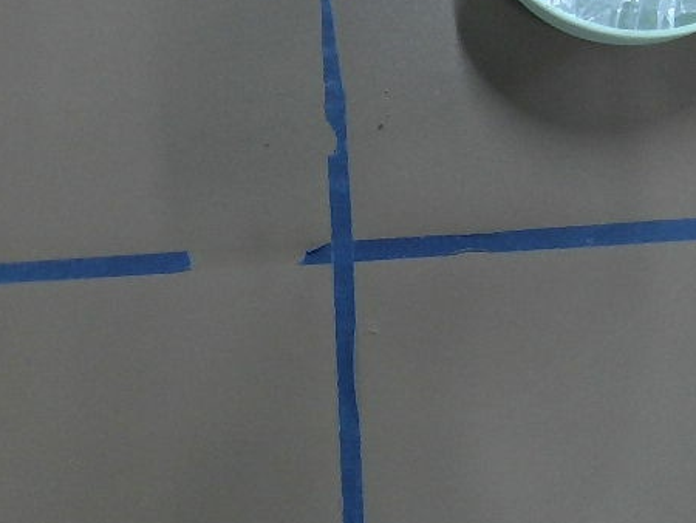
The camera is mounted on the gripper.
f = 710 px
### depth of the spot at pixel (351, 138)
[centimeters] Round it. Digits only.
33

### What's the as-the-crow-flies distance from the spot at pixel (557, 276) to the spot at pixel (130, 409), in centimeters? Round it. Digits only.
21

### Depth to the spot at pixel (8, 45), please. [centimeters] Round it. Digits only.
36

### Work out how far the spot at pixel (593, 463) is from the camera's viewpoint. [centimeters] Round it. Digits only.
31

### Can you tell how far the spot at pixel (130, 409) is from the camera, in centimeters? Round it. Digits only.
35

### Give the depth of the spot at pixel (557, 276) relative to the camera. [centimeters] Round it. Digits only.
32

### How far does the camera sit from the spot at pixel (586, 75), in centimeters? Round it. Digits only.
32

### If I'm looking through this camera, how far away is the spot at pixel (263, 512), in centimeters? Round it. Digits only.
34

